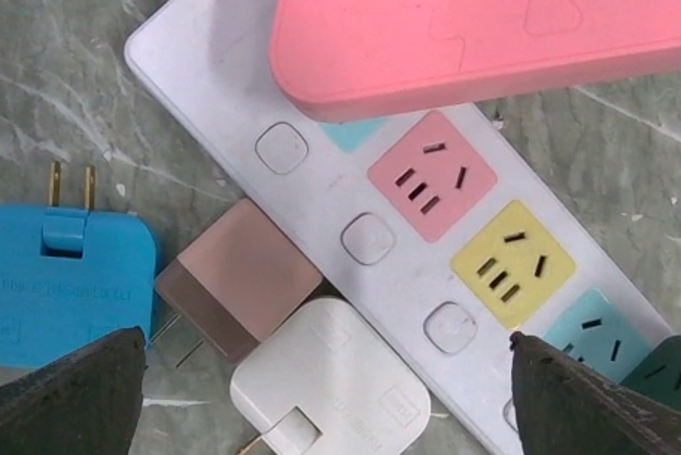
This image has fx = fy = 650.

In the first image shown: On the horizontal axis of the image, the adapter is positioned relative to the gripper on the left.
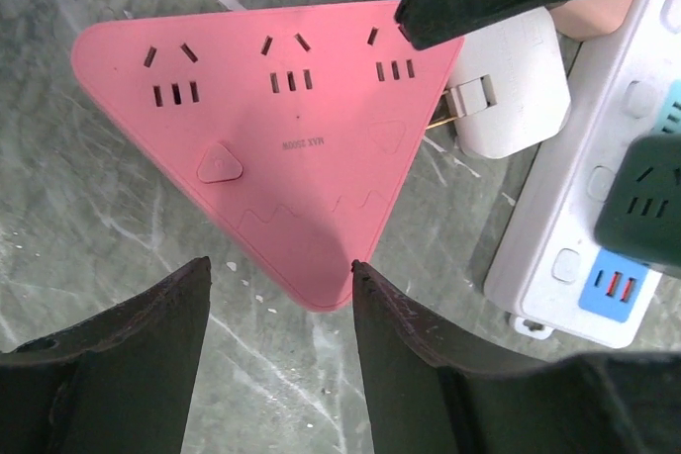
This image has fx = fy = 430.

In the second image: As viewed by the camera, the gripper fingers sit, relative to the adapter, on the left.
